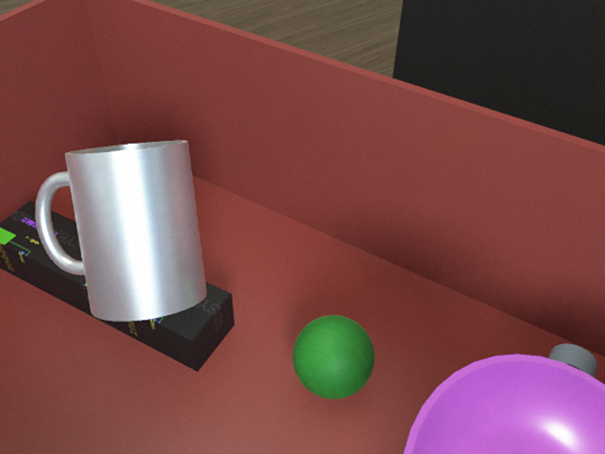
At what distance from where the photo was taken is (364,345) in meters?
0.408

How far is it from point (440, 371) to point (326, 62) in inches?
9.37

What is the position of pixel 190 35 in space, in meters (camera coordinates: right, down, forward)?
(-0.090, -0.153, 0.492)

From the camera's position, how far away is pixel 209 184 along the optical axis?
0.596 m

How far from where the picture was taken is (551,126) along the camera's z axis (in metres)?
0.709

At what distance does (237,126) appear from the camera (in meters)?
0.527

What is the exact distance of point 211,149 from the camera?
56.6 centimetres

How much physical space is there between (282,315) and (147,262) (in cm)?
14.4

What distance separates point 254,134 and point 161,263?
183 millimetres

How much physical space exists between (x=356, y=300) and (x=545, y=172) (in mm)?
178

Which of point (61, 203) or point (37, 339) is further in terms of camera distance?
point (61, 203)

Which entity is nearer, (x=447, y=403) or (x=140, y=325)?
(x=447, y=403)

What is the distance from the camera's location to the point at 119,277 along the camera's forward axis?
37.4 centimetres

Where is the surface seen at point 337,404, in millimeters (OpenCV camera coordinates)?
(24, 124, 430)

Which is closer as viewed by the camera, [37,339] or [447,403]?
[447,403]

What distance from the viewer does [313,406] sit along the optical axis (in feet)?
1.407

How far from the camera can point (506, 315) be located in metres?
0.489
